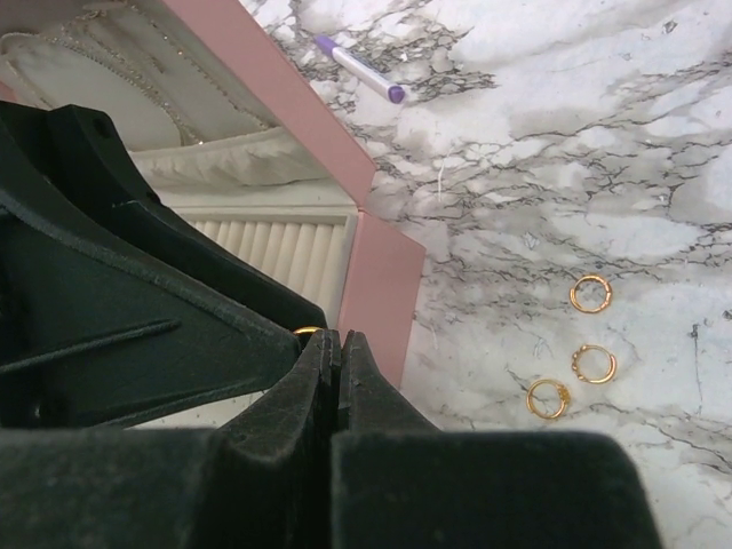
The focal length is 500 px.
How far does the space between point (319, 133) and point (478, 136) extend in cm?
13.9

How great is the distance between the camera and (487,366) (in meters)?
0.30

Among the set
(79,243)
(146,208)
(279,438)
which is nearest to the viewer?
(279,438)

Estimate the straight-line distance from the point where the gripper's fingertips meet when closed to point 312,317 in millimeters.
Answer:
18

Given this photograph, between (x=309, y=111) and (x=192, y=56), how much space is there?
0.06m

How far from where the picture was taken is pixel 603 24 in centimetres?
30.9

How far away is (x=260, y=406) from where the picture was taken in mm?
87

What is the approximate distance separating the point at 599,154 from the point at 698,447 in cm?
16.5

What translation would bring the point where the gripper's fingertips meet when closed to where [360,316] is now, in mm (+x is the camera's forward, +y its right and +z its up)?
(138, 3, -4)

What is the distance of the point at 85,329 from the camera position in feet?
0.45

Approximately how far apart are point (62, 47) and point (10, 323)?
18.9 cm

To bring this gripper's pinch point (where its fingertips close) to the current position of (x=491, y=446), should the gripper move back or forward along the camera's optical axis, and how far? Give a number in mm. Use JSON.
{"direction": "back", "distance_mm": 117}

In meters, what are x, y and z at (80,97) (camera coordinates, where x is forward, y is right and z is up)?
(0.303, -0.177, 0.109)

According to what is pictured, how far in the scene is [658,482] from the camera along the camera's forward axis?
239 millimetres

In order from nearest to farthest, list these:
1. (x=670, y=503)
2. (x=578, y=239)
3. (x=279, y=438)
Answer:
(x=279, y=438) → (x=670, y=503) → (x=578, y=239)

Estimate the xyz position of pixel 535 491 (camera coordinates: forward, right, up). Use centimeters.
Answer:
(3.1, 1.0, -1.3)

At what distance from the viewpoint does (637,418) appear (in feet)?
0.82

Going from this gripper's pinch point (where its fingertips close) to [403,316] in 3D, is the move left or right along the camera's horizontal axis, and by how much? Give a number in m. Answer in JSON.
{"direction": "right", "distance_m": 0.031}

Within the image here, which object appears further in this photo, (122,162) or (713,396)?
(713,396)

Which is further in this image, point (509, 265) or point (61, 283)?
point (509, 265)

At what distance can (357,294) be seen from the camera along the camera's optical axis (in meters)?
0.28

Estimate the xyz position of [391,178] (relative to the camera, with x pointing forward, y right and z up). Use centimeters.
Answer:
(37.5, 1.9, 7.2)

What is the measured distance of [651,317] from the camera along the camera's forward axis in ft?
0.84

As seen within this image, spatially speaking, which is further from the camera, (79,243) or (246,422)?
(79,243)

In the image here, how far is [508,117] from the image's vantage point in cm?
33.2

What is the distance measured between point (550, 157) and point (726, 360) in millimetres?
147

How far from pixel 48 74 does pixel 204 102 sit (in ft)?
0.34
